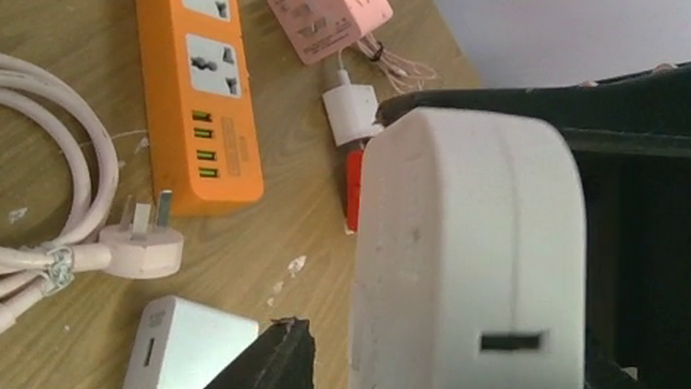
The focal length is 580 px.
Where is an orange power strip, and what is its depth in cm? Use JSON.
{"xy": [201, 122], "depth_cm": 30.4}
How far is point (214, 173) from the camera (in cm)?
30.1
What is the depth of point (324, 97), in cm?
44.0
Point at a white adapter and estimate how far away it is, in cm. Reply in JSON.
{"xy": [188, 339], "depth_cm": 26.4}
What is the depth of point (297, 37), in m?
0.432
